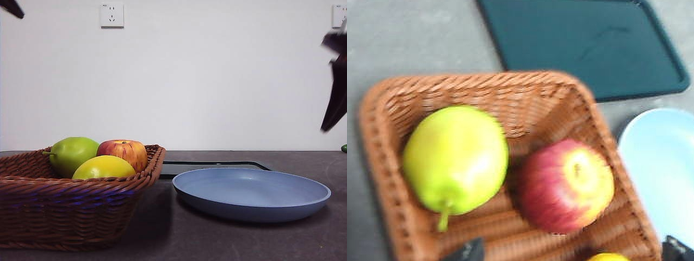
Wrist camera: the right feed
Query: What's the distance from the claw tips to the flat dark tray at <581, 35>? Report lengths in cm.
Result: 42.7 cm
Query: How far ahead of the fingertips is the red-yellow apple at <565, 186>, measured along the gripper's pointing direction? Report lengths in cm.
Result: 17.2 cm
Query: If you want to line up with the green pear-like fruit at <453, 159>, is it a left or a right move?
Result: Left
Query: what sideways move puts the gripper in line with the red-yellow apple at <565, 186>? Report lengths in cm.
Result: Left 0.6 cm
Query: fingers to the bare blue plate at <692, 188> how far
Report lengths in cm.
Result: 38.3 cm
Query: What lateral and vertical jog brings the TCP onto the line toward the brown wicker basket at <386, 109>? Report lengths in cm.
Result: Left 13.1 cm, up 0.5 cm
